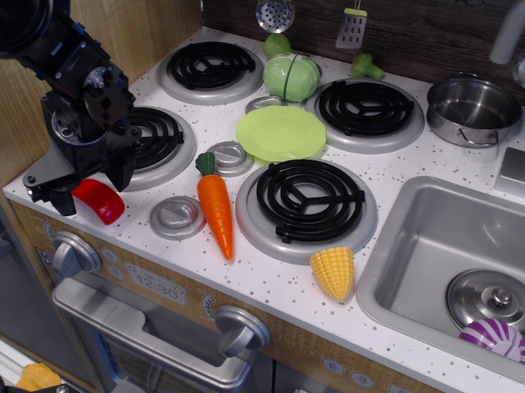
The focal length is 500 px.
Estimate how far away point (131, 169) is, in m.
0.443
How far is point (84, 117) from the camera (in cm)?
33.6
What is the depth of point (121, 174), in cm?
44.0
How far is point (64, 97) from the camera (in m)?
0.331
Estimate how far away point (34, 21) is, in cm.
22.9
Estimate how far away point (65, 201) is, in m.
0.410
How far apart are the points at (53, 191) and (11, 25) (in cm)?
19.4
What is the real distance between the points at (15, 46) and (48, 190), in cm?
18.4
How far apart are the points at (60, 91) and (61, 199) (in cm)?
10.6
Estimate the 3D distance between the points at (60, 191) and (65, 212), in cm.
3.4
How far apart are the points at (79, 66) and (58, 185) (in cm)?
14.2
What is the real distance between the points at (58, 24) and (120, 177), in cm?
20.0
